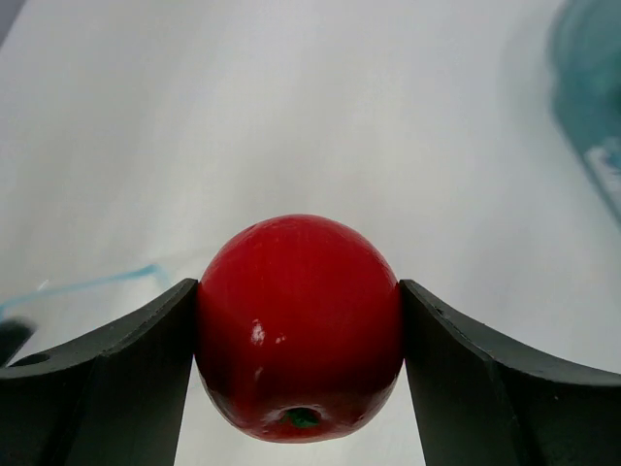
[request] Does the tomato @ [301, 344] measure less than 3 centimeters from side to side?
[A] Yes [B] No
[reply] B
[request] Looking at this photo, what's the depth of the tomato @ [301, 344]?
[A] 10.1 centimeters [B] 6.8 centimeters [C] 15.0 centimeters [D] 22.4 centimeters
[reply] A
